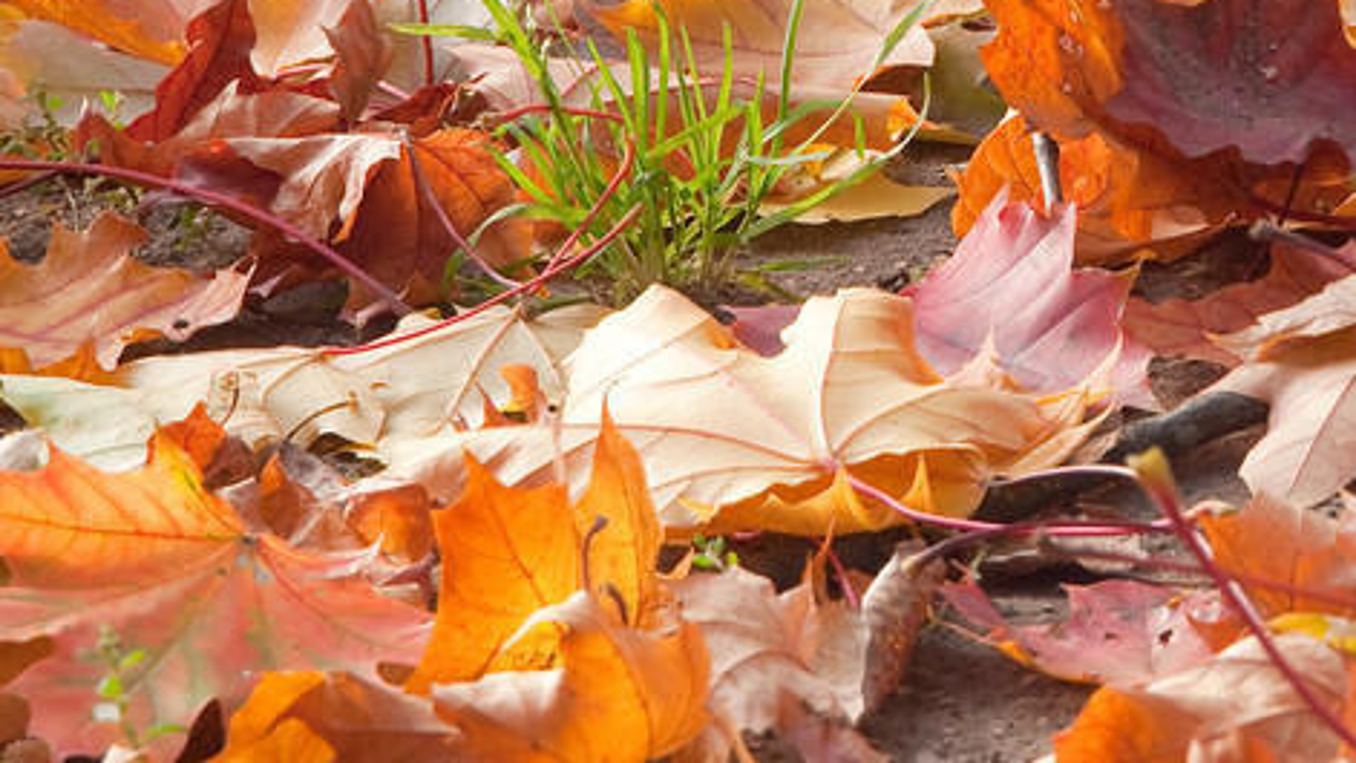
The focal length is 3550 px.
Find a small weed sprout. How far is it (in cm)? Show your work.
Pixel: (657, 142)
Edges: (416, 30), (847, 188)
Size in the image = sqrt((847 - 416)^2 + (188 - 30)^2) = 459 px
Actual size ≈ 11.8 cm
Depth = focal length * actual size / size in the image = 3550 * 11.8 / 459 = 91.3 cm
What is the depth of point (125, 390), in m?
0.86
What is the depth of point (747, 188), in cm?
92.4
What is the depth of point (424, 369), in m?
0.87
